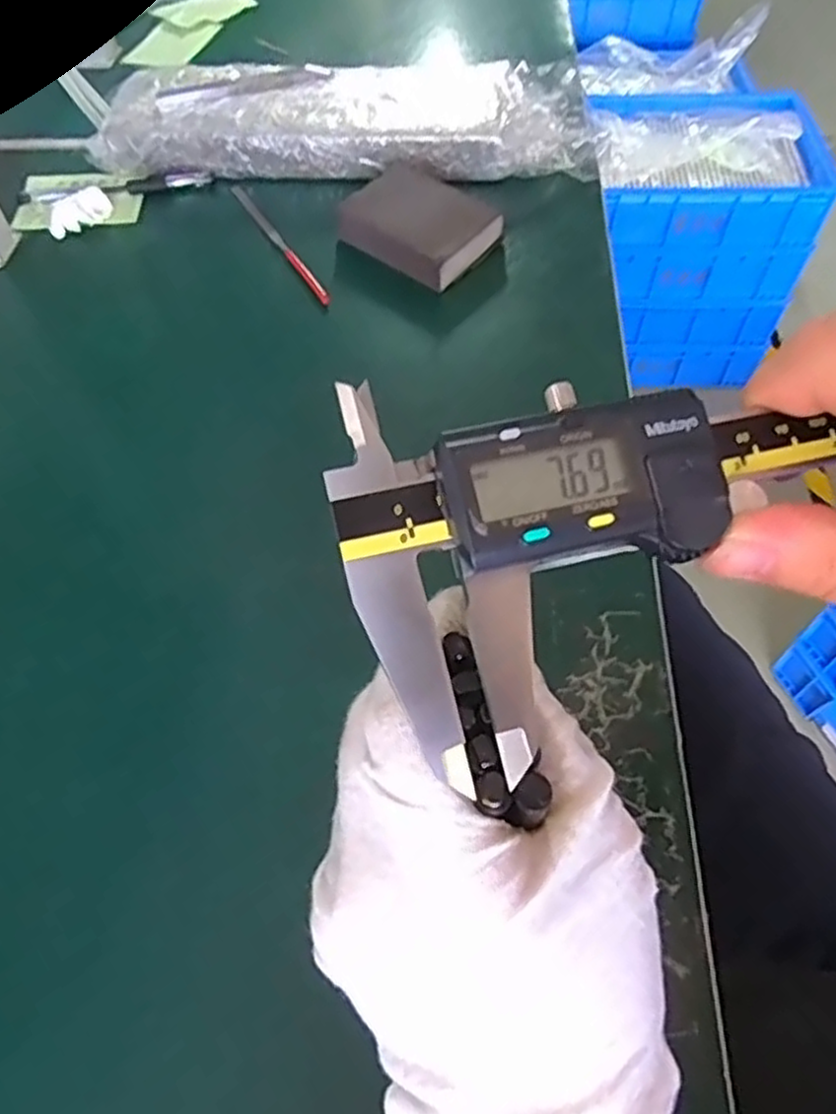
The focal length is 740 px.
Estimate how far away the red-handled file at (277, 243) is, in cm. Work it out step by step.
Opposite edges: (233, 184), (329, 305)
Physical span ≈ 11.0 cm
Span in the image = √((329 - 233)² + (305 - 184)²) = 154 px
Distance from the camera = focal length × physical span / span in the image = 740 × 11.0 / 154 = 52.9 cm
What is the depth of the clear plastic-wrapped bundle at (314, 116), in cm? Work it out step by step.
Opposite edges: (103, 122), (588, 122)
Physical span ≈ 36.5 cm
Span in the image = 588 - 103 = 485 px
Distance from the camera = focal length × physical span / span in the image = 740 × 36.5 / 485 = 55.7 cm
